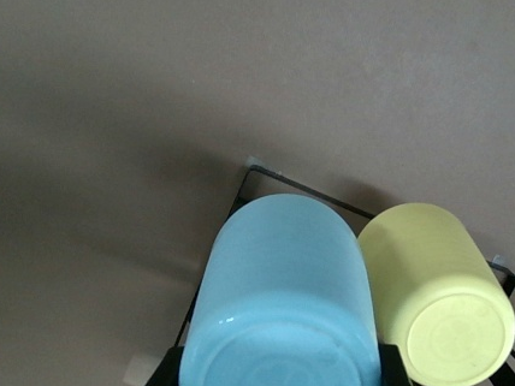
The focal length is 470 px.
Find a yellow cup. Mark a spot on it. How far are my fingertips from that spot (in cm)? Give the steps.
Where the fingertips would meet: pixel (284, 366), depth ≈ 16.4 cm
Yellow cup: pixel (437, 312), depth ≈ 19.6 cm
Ahead = object depth − fingertip depth = 19.6 − 16.4 = 3.2 cm
Right of the fingertips ≈ 6.2 cm
Down from the fingertips ≈ -1.1 cm
Distance = √(ahead² + right² + down²) = √(3.2² + 6.2² + (-1.1)²) = 7.1 cm
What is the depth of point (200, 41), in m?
0.321
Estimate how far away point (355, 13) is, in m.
0.324
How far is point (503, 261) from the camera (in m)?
0.375
